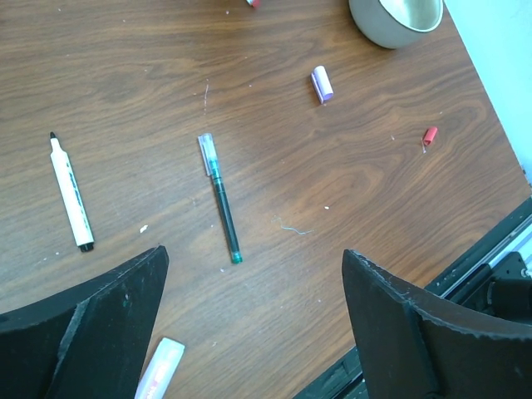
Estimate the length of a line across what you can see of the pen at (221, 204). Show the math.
True size ≈ 14.1 cm
Opposite edges: (204, 134), (236, 262)
Size in pixels = √((236 - 204)² + (262 - 134)²) = 132 px
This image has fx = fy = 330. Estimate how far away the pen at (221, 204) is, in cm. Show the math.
Distance = focal length × true size / size in pixels = 330 × 14.1 / 132 = 35.2 cm
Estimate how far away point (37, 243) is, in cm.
27.4
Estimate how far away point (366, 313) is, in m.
0.108
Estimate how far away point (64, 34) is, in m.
0.315
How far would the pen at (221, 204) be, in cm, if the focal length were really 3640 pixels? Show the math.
Distance = focal length × true size / size in pixels = 3640 × 14.1 / 132 = 388.8 cm
